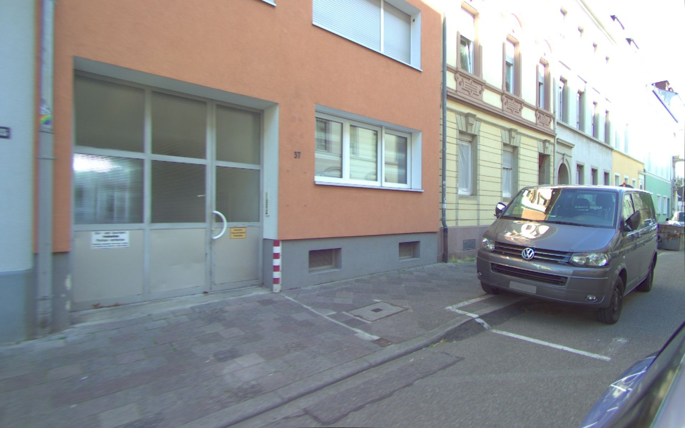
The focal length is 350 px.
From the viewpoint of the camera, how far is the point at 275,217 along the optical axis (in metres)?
5.96

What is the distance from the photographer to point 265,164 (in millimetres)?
6179

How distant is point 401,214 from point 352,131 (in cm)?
210

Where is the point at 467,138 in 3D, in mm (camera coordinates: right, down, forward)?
(3790, -2018, 10338)

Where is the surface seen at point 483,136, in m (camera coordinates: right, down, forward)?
(4.33, -2.12, 10.56)

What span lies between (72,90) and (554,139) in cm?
1530

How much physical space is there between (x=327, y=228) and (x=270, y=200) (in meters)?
1.18

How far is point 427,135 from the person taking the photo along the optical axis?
856 cm

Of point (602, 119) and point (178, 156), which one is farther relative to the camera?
point (602, 119)

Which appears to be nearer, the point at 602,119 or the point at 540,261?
the point at 540,261

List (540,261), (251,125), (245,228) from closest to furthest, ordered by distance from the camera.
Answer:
1. (540,261)
2. (245,228)
3. (251,125)

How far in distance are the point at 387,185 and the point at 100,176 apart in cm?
518

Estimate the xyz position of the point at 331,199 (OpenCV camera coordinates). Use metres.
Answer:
(-0.12, -0.19, 6.62)

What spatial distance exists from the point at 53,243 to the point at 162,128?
5.60 m

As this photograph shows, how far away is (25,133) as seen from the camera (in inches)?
154

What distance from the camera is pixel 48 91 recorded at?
3.83 meters

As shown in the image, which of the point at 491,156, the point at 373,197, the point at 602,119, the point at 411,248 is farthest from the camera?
the point at 602,119

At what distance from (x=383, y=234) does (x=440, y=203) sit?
7.10 ft

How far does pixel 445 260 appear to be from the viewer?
9052mm

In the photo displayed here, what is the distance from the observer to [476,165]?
1043cm

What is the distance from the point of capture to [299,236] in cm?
618

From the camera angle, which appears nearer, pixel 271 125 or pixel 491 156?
pixel 271 125

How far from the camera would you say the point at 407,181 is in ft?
28.3
